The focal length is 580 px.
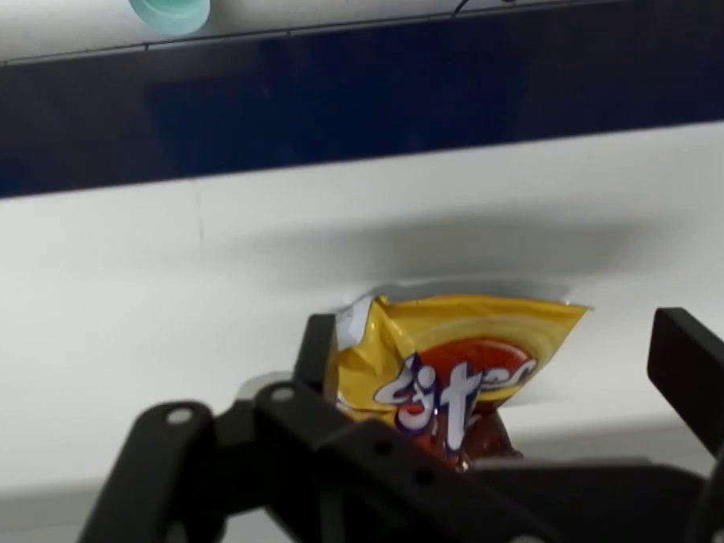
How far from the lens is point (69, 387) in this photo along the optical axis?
0.282 meters

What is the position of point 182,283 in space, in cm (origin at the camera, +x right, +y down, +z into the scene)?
(-6.8, 0.4, 22.2)

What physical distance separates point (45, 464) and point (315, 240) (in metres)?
0.262

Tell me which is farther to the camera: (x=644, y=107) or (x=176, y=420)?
(x=644, y=107)

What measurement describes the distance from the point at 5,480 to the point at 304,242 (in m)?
0.299

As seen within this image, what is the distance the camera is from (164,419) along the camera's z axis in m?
0.109

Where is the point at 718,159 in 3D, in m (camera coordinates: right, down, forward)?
(0.118, -0.037, 0.188)

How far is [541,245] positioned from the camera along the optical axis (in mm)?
213

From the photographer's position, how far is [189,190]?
7.31 inches

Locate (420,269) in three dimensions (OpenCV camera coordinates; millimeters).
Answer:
(22, -1, 222)

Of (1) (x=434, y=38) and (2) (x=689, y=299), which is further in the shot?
(2) (x=689, y=299)

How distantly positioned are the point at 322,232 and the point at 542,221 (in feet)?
0.254

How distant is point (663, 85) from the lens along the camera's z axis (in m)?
0.188

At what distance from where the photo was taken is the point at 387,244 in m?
0.209

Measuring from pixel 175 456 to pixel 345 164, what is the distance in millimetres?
108

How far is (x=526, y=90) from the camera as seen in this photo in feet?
0.628

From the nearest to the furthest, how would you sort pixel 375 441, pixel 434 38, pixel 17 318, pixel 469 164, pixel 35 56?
pixel 375 441, pixel 469 164, pixel 434 38, pixel 17 318, pixel 35 56

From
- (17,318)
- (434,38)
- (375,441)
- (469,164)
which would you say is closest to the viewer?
(375,441)

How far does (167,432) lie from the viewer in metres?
0.104

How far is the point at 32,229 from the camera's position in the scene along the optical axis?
197 mm

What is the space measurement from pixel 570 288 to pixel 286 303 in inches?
4.55

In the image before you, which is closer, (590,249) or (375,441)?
(375,441)

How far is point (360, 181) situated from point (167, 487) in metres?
0.117
